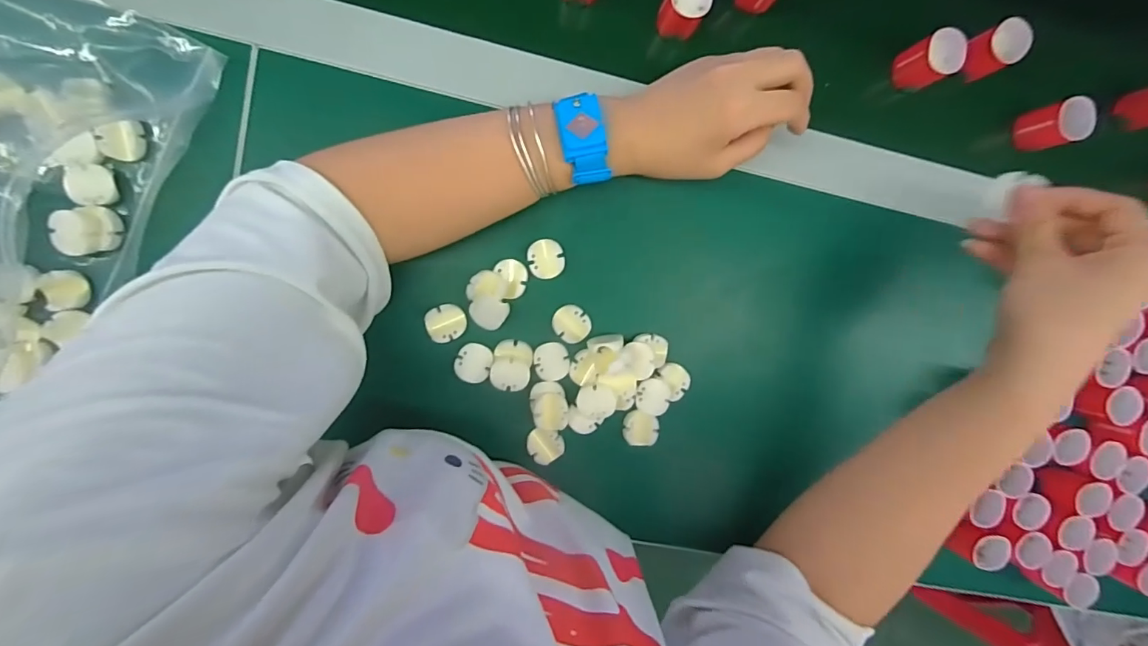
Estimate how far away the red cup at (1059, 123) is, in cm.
36.4
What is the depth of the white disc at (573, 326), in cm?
35.4
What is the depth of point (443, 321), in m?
0.340
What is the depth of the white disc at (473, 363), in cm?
34.7
